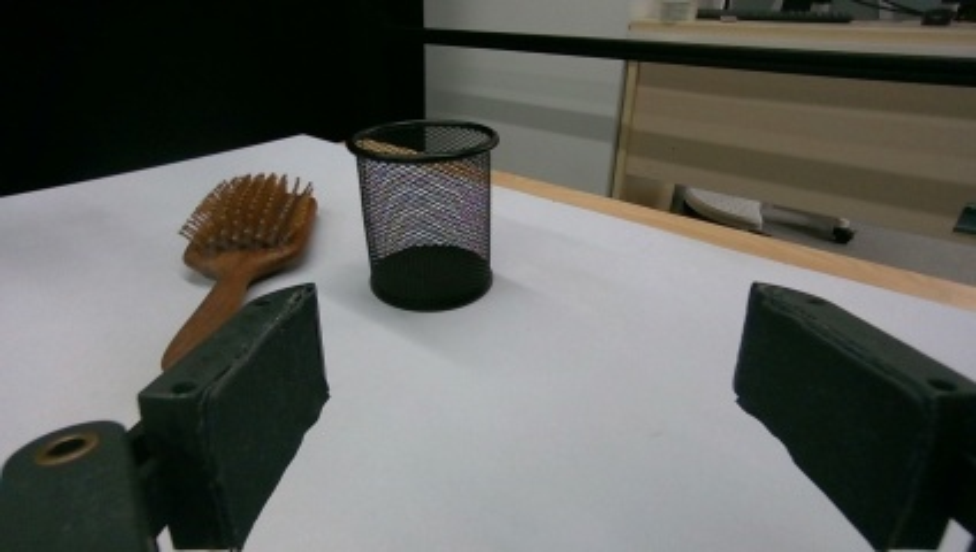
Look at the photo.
1. Reading the picture like a line of English text, which of the hairbrush or the cup would you reach last?
the cup
2. After turning the printed photo 180 degrees, which side of the cup is the hairbrush on, left or right?
right
